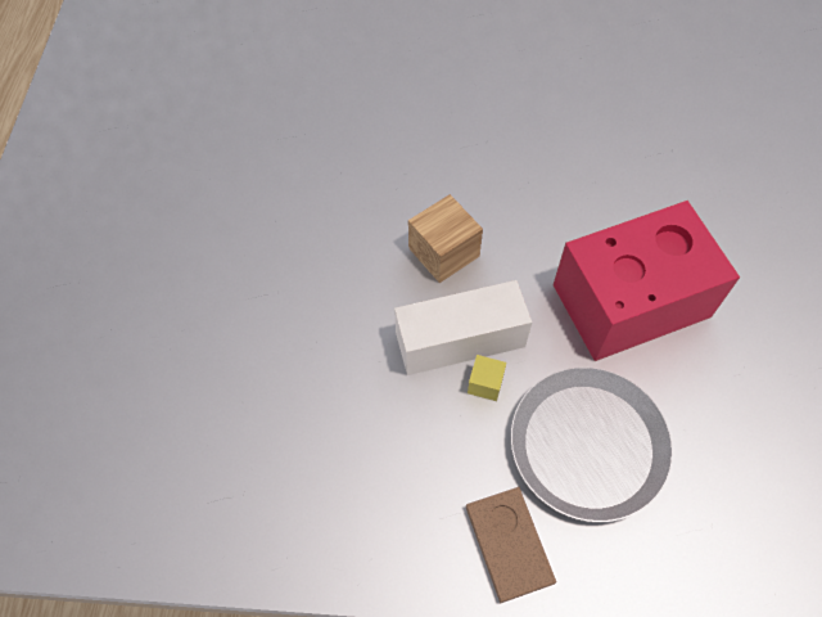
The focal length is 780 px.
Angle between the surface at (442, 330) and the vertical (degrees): 90 degrees
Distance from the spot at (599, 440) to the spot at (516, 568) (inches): 5.3 inches
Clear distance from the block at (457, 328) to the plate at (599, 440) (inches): 1.5 inches
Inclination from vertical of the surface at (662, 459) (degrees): 46 degrees
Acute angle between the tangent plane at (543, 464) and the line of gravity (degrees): 90 degrees
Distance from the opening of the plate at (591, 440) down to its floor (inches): 0.5 inches
